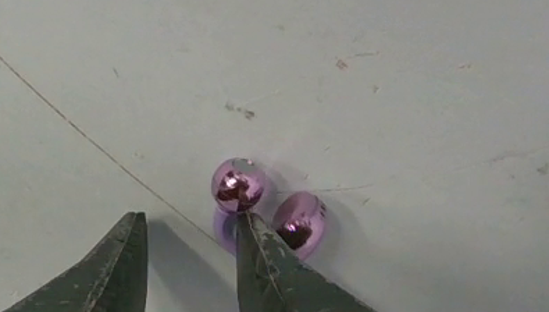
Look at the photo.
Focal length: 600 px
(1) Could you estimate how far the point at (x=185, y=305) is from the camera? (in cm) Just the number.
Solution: 16.2
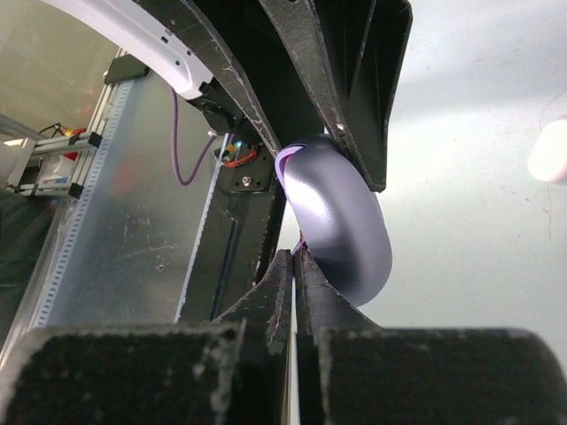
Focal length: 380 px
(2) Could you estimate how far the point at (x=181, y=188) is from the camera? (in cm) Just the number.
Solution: 66.5
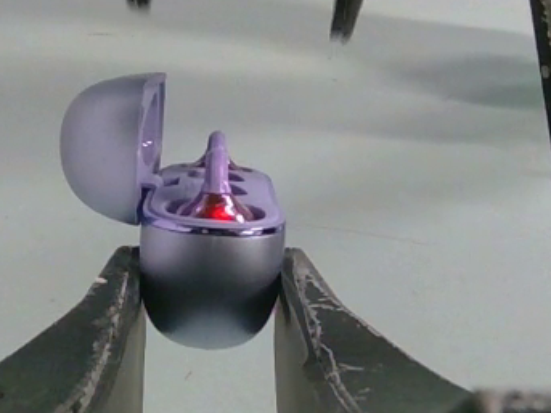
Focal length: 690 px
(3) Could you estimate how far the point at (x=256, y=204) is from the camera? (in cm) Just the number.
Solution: 12.8
